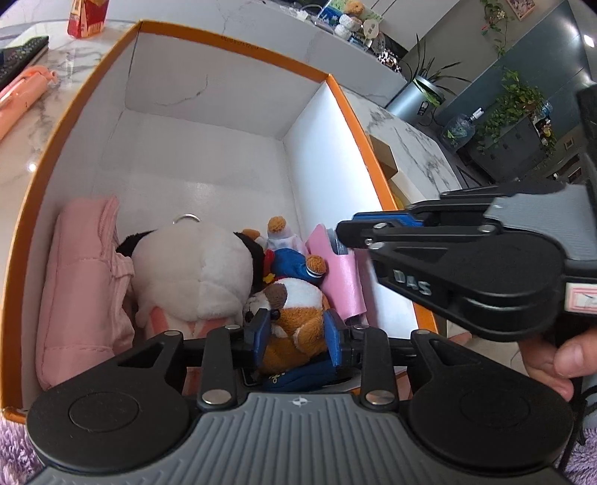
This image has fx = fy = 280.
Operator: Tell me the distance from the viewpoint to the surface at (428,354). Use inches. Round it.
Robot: 3in
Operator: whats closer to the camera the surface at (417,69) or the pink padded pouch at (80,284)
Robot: the pink padded pouch at (80,284)
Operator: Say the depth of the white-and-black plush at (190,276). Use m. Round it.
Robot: 0.14m
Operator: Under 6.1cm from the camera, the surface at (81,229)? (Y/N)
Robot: N
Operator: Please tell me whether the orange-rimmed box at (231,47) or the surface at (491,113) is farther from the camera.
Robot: the surface at (491,113)
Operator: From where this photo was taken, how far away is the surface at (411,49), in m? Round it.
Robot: 1.61m
